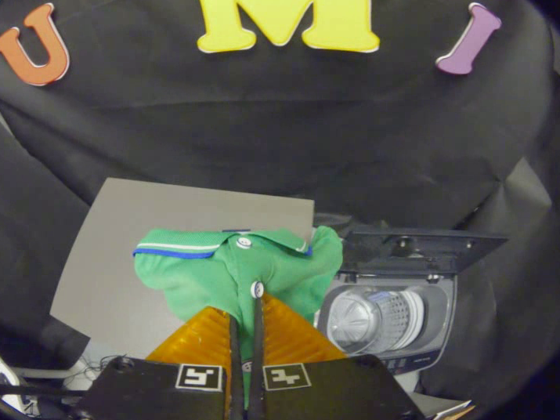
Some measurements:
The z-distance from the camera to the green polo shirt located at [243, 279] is 13.5 cm.
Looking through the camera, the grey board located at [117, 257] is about 30.9 cm away.
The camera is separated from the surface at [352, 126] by 66.5 cm.
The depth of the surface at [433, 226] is 96.3 cm.
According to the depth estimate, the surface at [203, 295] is 13.0 cm from the camera.
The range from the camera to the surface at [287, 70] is 48.7 cm.
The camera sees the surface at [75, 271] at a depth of 28.5 cm.
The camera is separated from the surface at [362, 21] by 33.0 cm.
